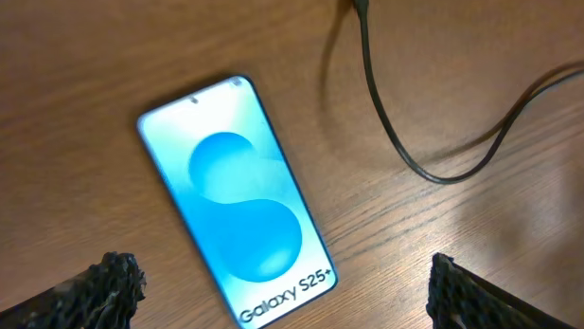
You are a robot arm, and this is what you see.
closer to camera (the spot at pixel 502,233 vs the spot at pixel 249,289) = spot at pixel 249,289
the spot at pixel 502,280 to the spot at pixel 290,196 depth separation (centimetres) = 6
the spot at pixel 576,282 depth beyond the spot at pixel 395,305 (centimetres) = 5
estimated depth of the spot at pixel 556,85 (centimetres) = 26
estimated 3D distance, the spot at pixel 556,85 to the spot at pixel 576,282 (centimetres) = 18
